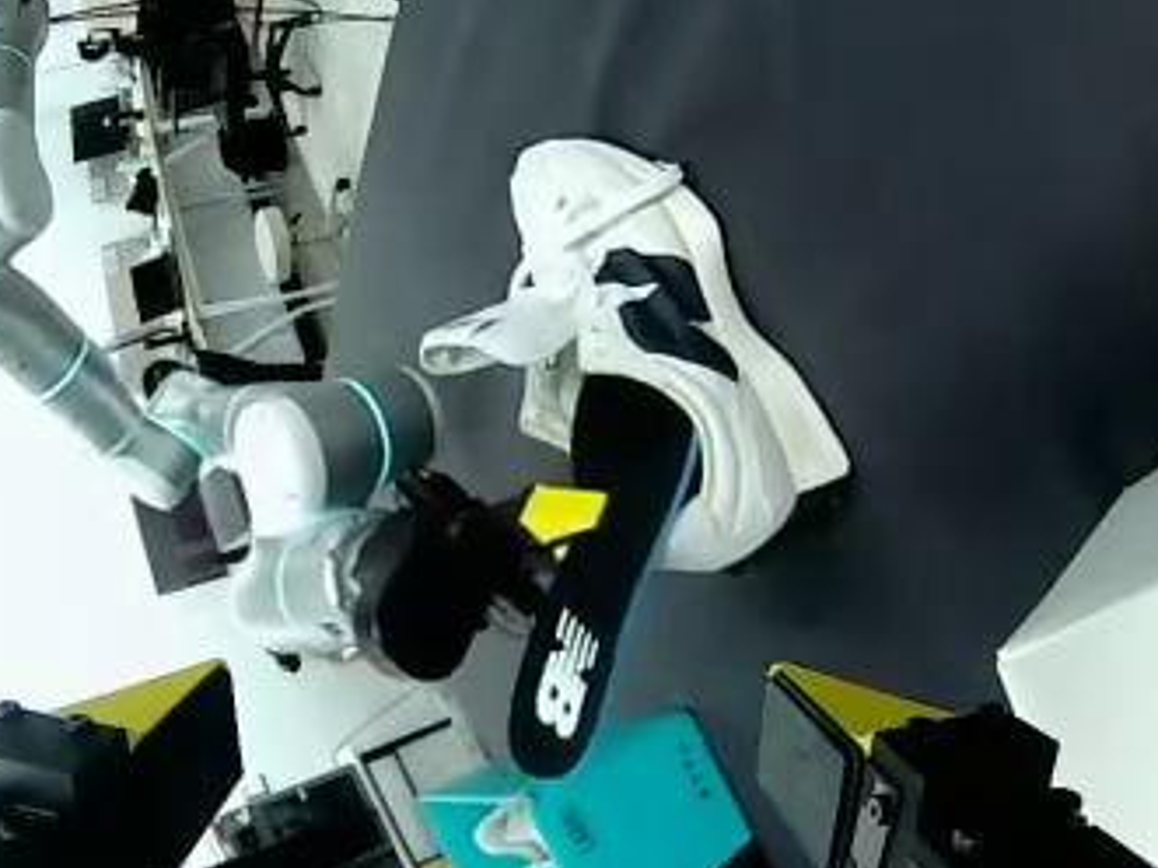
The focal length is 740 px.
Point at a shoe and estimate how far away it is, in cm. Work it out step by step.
Pixel: (620, 292)
Edge pixels: (527, 248), (814, 488)
Size in pixels = √((814 − 527)² + (488 − 248)²) = 374 px
Physical size ≈ 20.9 cm
Distance from the camera = focal length × physical size / size in pixels = 740 × 20.9 / 374 = 41.4 cm
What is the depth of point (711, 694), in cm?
50.8
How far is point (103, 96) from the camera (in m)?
4.332
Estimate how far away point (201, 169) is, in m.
4.166
